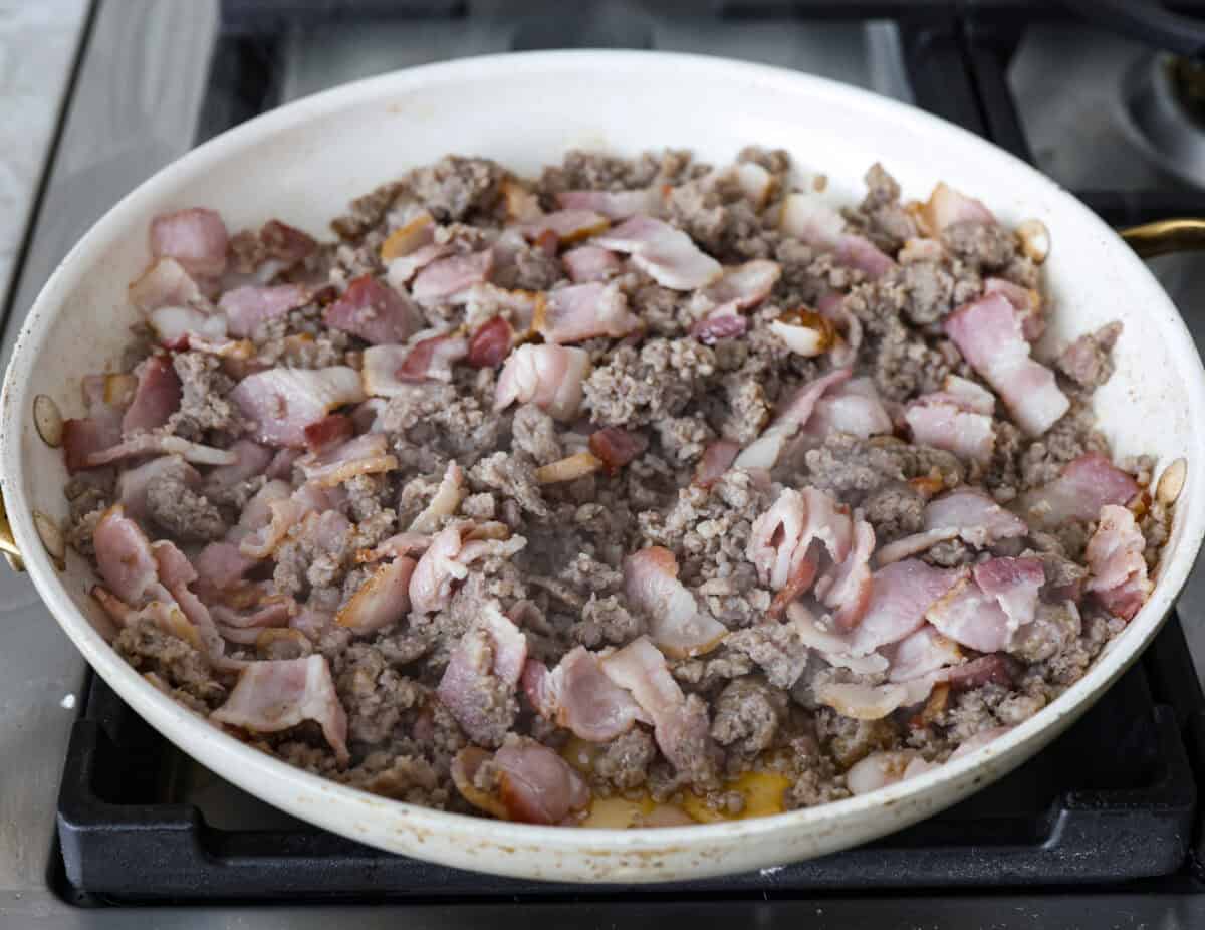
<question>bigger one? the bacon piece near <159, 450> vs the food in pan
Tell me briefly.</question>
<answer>Probably the food in pan.</answer>
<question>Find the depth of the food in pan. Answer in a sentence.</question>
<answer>It's 52.1 centimetres away.</answer>
